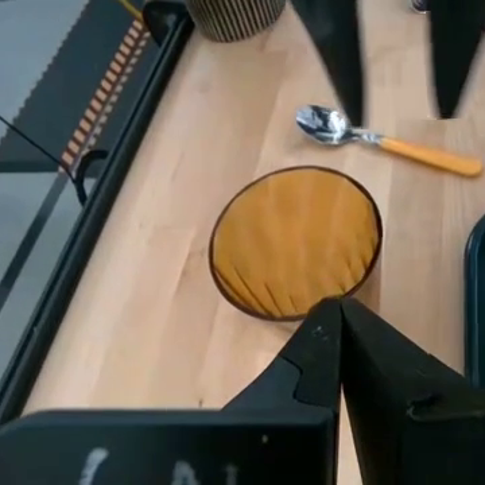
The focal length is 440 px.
Which way should I jog the tool to line it up with the cup, left or right? Answer: left
fingertips to the cup, forward component along the tool axis only? (Unit: cm) Number only. Answer: 13.9
